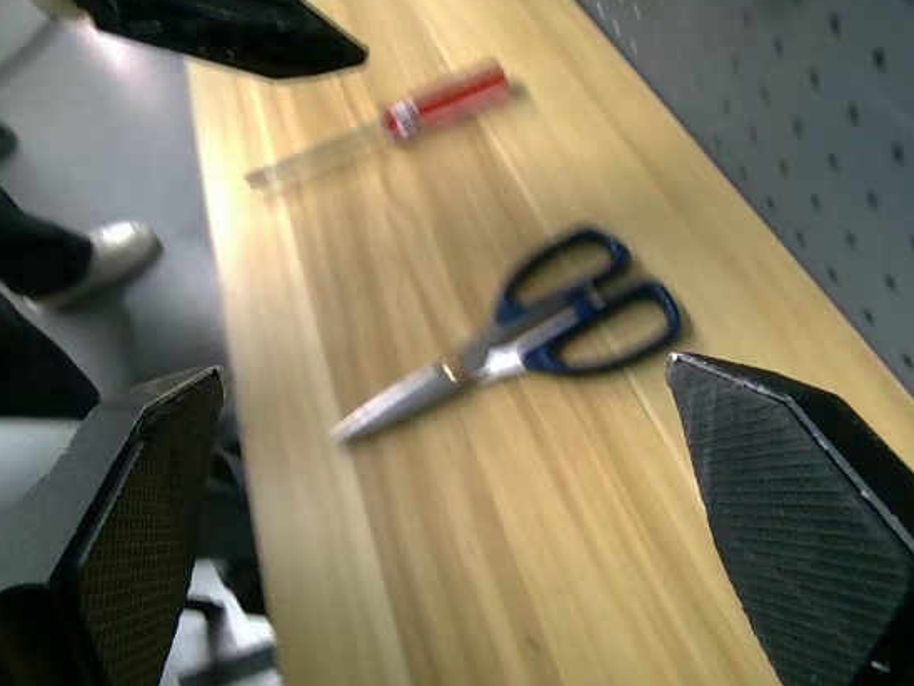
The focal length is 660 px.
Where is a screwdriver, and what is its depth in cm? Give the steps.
Position in the image: (481, 89)
Opposite edges: (249, 182), (507, 77)
Span in the image = sqrt((507 - 249)^2 + (182 - 77)^2) = 279 px
True span: about 18.4 cm
Distance from the camera = focal length * true span / span in the image = 660 * 18.4 / 279 = 43.5 cm
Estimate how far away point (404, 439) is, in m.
0.317
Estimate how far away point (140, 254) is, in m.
1.389
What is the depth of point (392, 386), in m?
0.329
